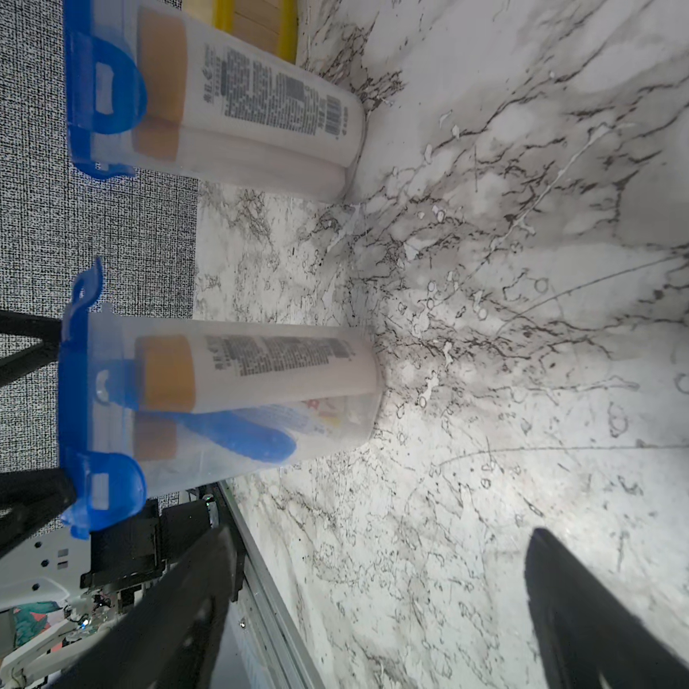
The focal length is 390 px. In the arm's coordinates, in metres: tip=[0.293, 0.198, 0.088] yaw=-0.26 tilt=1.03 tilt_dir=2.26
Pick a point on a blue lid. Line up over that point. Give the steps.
Blue lid: pixel (89, 51)
Spot straight below the gripper: (555, 490)
Error right in the image ≈ -0.109 m
Error up in the image ≈ 0.158 m
Image right, in the arm's axes = (cos(yaw), sin(yaw)) = (cos(-0.26), sin(-0.26)) = (0.966, -0.257)
Image up, in the arm's axes = (-sin(yaw), cos(yaw)) = (0.257, 0.966)
Move = error right × image right + error up × image up = -0.109 × (0.966, -0.257) + 0.158 × (0.257, 0.966) = (-0.065, 0.181) m
Target = tip + move = (0.293, 0.198) + (-0.065, 0.181) = (0.228, 0.379) m
Length of the move = √((-0.065)² + 0.181²) = 0.192 m
Lined up before the move (within 0.02 m)? 0.192 ≥ 0.02, so no
